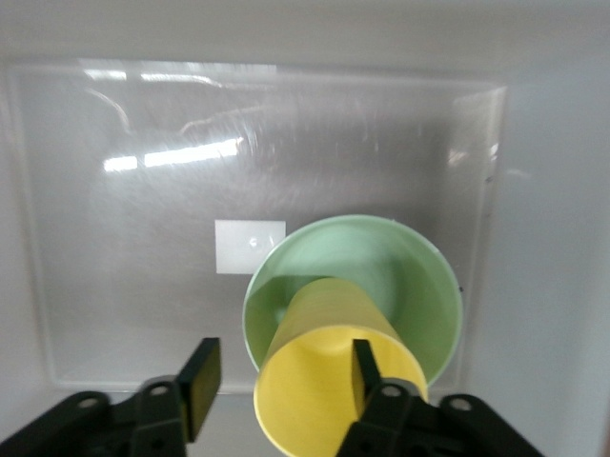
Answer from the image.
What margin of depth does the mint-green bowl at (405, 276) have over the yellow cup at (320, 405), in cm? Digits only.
4
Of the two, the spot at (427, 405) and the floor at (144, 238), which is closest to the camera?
spot at (427, 405)
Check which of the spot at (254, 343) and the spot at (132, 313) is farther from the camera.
spot at (132, 313)
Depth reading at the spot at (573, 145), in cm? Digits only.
17
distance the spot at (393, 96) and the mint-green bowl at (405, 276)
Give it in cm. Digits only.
11
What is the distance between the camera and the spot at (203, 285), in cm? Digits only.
24
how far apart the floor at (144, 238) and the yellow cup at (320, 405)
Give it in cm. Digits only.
15
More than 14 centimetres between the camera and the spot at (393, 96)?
yes
